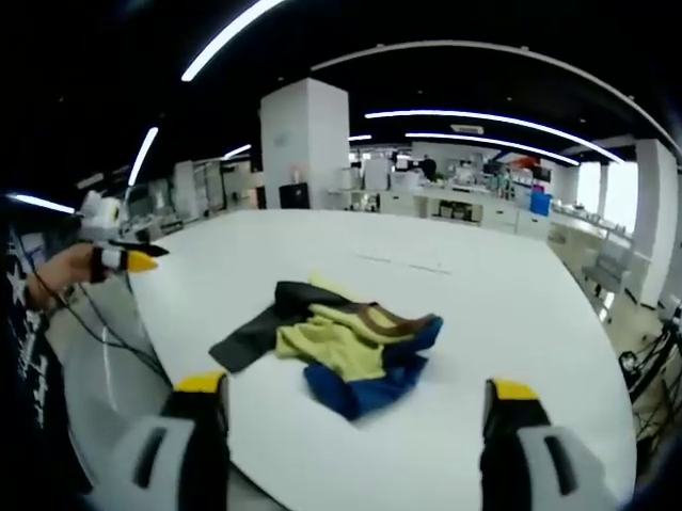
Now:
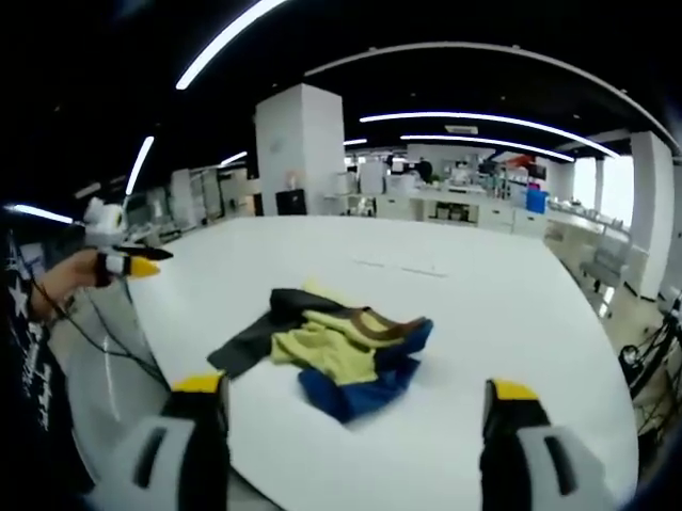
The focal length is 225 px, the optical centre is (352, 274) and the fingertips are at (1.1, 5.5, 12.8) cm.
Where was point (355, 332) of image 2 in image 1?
[363, 327]
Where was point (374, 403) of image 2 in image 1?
[381, 400]
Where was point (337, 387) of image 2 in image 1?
[345, 384]
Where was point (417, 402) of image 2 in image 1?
[425, 400]
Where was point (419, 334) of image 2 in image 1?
[428, 331]
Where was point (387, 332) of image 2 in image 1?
[396, 328]
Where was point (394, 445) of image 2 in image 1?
[401, 443]
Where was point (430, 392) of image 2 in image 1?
[438, 389]
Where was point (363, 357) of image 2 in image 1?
[371, 354]
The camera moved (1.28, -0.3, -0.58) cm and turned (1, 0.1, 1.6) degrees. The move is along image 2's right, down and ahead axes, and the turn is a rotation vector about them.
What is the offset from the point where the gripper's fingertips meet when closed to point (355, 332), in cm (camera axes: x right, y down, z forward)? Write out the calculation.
Match in image 1: (363, 327)
Lens distortion: small
Corrected for the turn = (363, 327) rotated by (-1, -0.1, -1.6) degrees = (364, 331)
Shift in x = 364 - 355 = 9 px, too small to triangulate
Depth ≈ 32.8 cm
Right of the camera ≈ 0.5 cm
Down from the camera ≈ 8.7 cm
Offset = (right, down, depth) - fingertips = (0.5, 8.7, 32.8) - (1.1, 5.5, 12.8) = (-0.6, 3.2, 20.0) cm
Would the fingertips close on that exact spot? no
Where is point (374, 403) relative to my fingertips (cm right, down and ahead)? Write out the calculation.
Match in image 1: (381, 400)
Lens distortion: too large to triangulate
Depth ≈ 23.5 cm
Right of the camera ≈ 2.6 cm
Down from the camera ≈ 15.4 cm
Offset = (right, down, depth) - fingertips = (2.6, 15.4, 23.5) - (1.1, 5.5, 12.8) = (1.5, 9.9, 10.7) cm
Would the fingertips close on that exact spot? no
